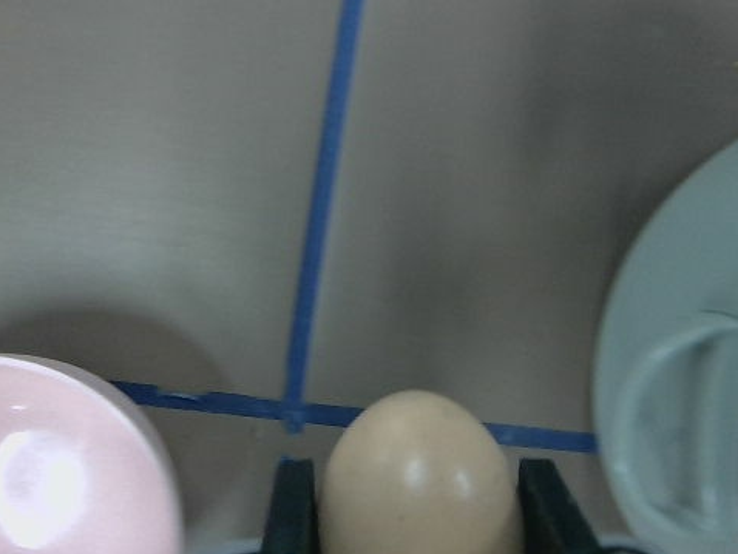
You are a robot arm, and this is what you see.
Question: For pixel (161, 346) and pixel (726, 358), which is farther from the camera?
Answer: Pixel (161, 346)

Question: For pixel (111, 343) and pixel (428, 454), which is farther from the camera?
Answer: Pixel (111, 343)

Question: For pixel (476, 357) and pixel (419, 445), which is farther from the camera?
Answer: Pixel (476, 357)

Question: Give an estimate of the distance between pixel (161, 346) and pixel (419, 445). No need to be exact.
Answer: 8 inches

